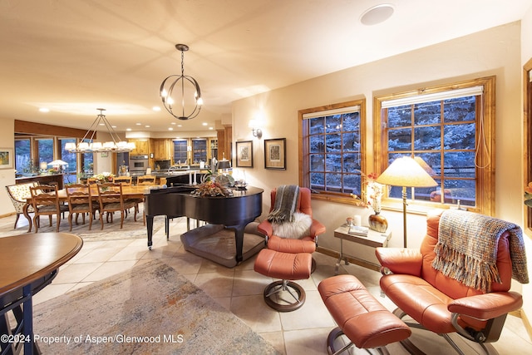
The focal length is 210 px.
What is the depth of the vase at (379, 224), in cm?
240.6
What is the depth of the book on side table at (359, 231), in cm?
237.6
